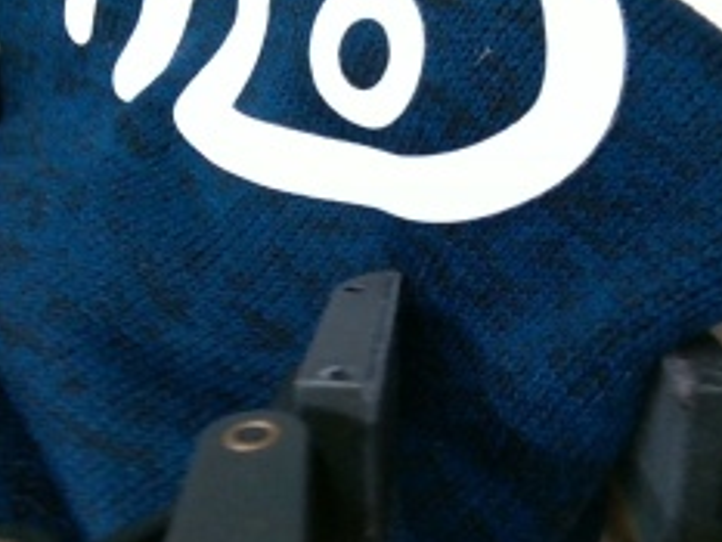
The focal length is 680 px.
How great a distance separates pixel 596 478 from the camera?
81mm

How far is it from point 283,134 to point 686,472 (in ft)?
0.304

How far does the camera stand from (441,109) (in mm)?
98

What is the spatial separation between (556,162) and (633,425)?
0.035 metres

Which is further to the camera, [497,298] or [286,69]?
[286,69]

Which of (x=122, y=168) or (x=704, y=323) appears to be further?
(x=122, y=168)

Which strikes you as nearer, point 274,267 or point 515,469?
point 515,469

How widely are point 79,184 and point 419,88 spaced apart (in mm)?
107

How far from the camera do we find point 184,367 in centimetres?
12.8

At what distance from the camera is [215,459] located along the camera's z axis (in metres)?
0.065

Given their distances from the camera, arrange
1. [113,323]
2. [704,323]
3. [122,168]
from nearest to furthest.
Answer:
[704,323], [113,323], [122,168]

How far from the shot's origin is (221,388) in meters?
0.121

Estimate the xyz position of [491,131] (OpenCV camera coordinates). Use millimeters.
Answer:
(18, -19, 93)

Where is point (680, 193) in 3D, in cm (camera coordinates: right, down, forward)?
(3.8, -0.9, 7.6)

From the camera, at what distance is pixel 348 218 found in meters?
0.111

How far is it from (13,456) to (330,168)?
0.263ft

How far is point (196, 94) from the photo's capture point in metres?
0.160

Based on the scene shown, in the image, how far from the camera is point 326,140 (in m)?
0.120

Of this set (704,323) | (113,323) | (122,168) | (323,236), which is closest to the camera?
(704,323)

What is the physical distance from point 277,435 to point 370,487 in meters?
0.012

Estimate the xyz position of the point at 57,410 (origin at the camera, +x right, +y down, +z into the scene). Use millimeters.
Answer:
(-57, 26, 132)

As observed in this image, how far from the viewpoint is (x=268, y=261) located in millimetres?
124
